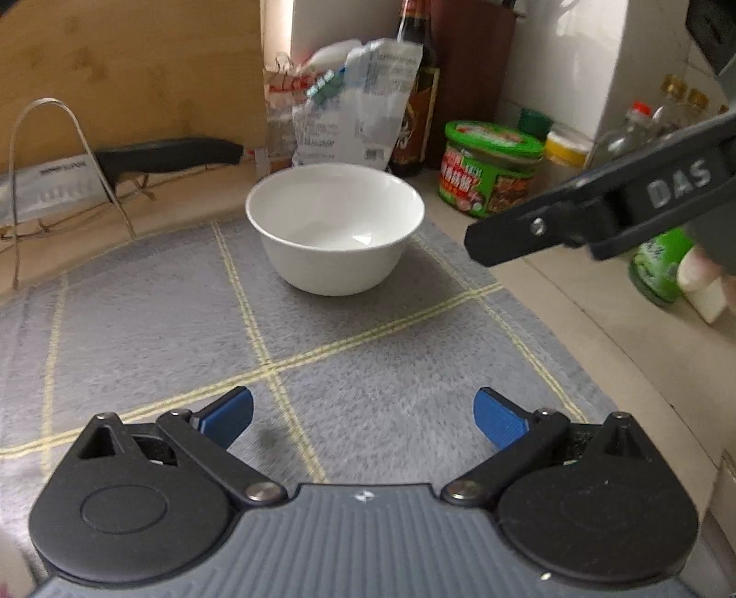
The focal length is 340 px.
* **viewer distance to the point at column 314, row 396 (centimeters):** 16.6
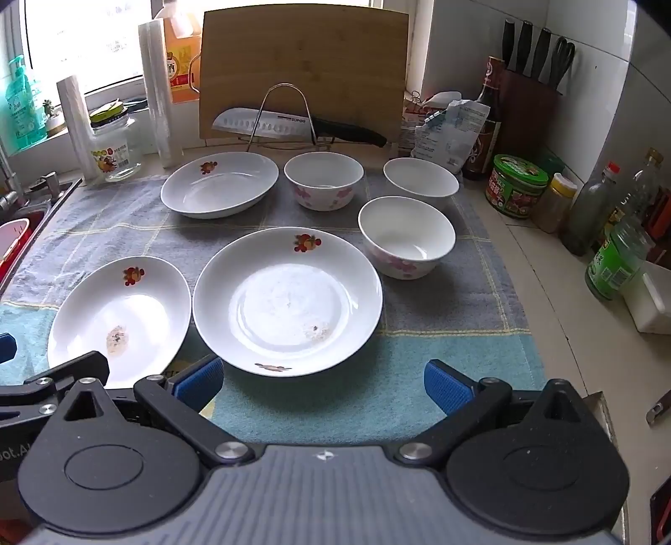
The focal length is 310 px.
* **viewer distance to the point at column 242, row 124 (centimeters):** 47.3
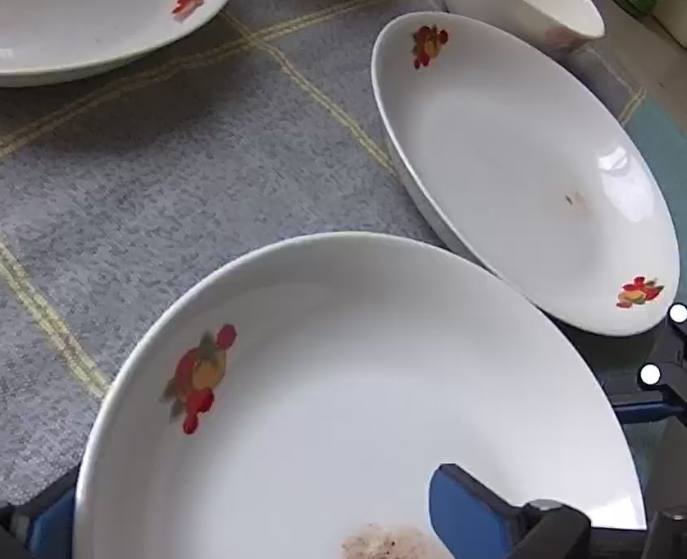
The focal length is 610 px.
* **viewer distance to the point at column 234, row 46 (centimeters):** 26.0
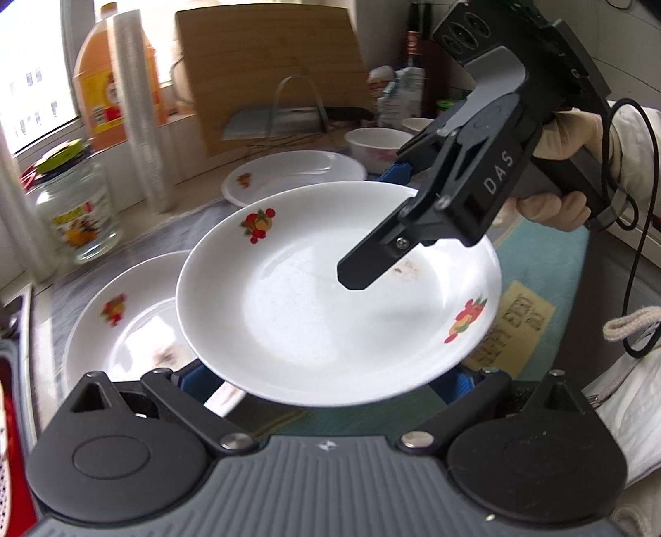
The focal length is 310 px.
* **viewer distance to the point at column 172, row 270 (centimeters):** 25.9
